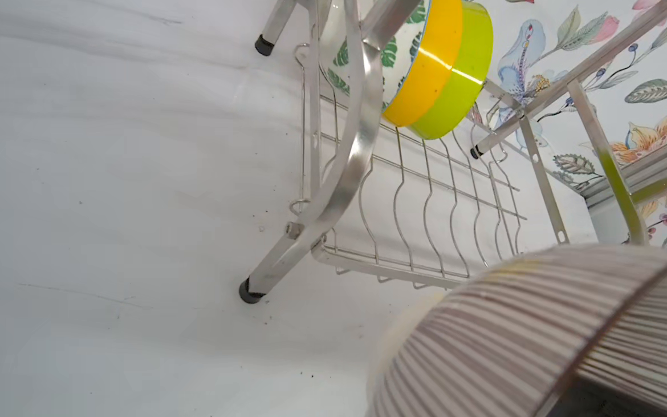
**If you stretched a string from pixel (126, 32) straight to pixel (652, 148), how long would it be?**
about 0.810 meters

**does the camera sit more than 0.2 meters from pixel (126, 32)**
yes

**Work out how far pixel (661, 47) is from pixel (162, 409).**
about 0.717 meters

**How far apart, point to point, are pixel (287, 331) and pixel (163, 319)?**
about 0.078 meters

